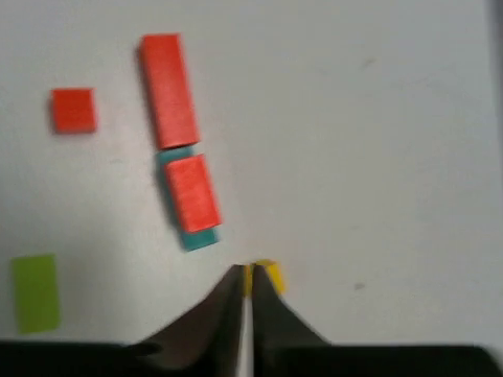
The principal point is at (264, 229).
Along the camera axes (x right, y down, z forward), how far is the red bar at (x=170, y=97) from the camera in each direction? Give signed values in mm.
(-65, -91, 280)
